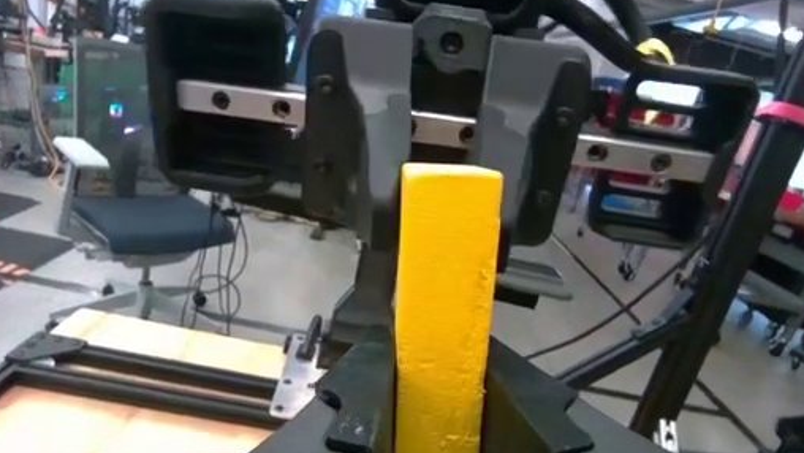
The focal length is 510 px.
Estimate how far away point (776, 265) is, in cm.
354.9
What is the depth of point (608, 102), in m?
0.166
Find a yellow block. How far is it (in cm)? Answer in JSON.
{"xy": [445, 293], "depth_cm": 8.7}
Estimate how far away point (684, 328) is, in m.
0.554
